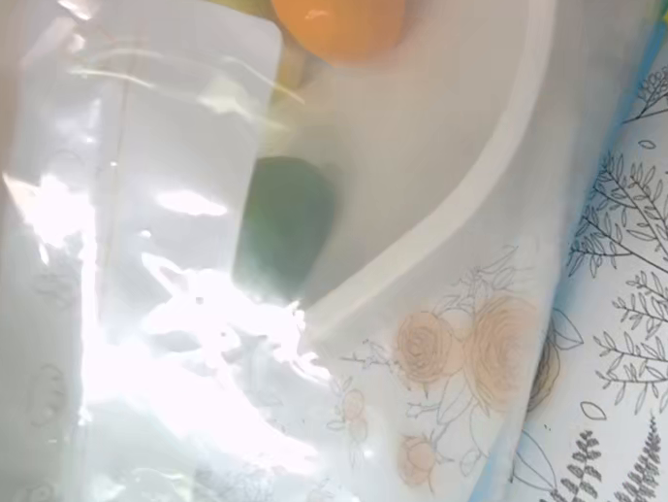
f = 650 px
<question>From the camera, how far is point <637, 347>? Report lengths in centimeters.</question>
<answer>19.4 centimeters</answer>
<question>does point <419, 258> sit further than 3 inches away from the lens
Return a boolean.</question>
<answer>True</answer>
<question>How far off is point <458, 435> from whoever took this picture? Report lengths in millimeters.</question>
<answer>240 millimeters</answer>
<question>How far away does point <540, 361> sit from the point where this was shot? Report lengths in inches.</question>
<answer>8.6 inches</answer>
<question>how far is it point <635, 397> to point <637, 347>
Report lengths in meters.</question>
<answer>0.015 meters</answer>
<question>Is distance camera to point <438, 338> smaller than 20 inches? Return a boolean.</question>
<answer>True</answer>
